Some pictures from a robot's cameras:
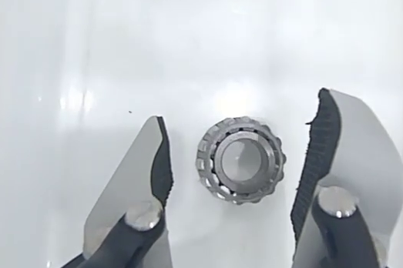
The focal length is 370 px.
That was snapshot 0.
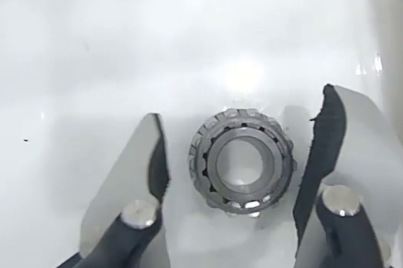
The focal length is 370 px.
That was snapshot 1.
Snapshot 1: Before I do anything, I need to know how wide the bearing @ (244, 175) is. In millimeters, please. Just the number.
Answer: 35
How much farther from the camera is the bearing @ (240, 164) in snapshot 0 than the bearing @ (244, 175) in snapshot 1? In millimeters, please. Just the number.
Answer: 29
